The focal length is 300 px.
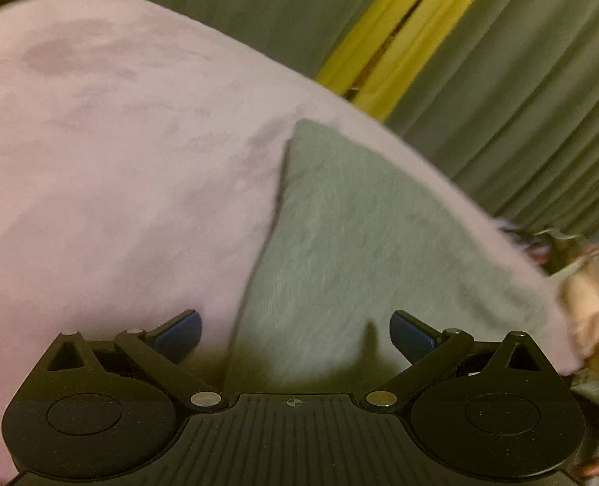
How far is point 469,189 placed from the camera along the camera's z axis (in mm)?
1294

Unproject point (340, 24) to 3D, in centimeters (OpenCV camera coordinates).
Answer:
(16.0, -84.2, 90.6)

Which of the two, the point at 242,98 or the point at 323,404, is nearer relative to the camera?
the point at 323,404

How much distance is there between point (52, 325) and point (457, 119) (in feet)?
4.54

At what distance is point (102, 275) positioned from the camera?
12.7 cm

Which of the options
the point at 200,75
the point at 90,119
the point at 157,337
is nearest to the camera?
the point at 157,337

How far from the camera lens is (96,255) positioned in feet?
0.43

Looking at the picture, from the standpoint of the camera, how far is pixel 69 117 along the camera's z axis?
0.16 metres

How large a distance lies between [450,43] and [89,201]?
1.25 metres

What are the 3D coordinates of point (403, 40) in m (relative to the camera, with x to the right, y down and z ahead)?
(0.388, -0.756, 0.869)

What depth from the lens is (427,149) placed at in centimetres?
121.4

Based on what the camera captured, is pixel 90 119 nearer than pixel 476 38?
Yes

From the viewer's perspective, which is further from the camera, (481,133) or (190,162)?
(481,133)

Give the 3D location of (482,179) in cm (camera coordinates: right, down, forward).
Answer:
(90.4, -31.4, 124.1)

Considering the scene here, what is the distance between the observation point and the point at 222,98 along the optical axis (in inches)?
10.37

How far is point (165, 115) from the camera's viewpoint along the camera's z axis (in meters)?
0.21

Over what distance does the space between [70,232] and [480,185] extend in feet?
5.11

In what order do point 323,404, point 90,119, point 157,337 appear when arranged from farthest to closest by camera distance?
point 90,119
point 157,337
point 323,404

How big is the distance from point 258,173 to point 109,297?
14.5cm

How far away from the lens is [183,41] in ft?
0.96

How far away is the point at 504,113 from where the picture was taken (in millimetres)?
977

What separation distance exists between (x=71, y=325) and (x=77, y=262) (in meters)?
0.03

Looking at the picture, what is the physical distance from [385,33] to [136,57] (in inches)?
39.57
